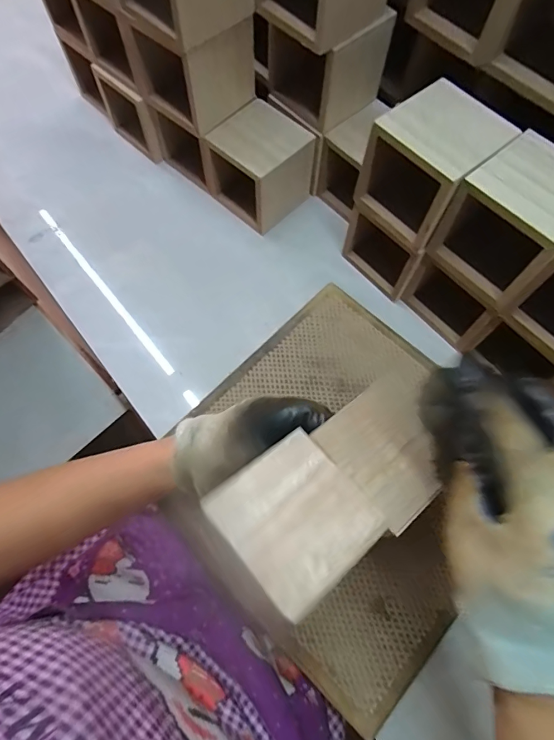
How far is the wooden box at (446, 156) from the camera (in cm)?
39.3
